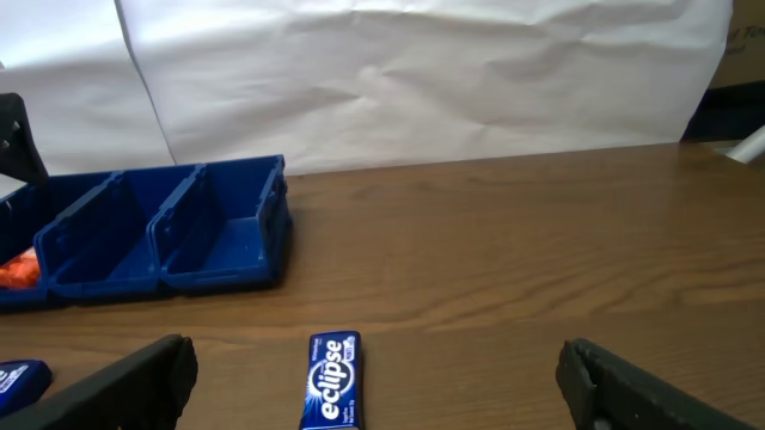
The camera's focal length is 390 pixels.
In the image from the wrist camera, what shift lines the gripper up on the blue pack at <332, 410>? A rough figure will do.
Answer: Slide 0.03 m to the left and 0.14 m down.
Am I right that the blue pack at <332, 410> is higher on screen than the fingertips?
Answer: No.
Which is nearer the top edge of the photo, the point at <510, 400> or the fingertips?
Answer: The fingertips are nearer the top of the photo than the point at <510, 400>.
